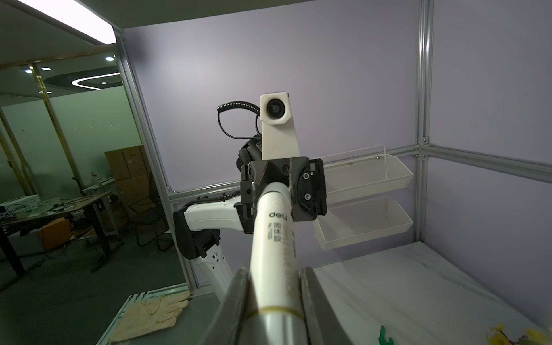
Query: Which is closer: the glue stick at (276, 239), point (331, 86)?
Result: the glue stick at (276, 239)
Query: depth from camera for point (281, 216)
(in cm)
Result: approximately 11.7 centimeters
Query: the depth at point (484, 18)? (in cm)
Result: approximately 52.1 centimeters
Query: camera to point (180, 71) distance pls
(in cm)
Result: approximately 65.6 centimeters
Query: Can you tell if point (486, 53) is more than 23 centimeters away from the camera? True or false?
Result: true
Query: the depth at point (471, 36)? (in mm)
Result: approximately 558 millimeters
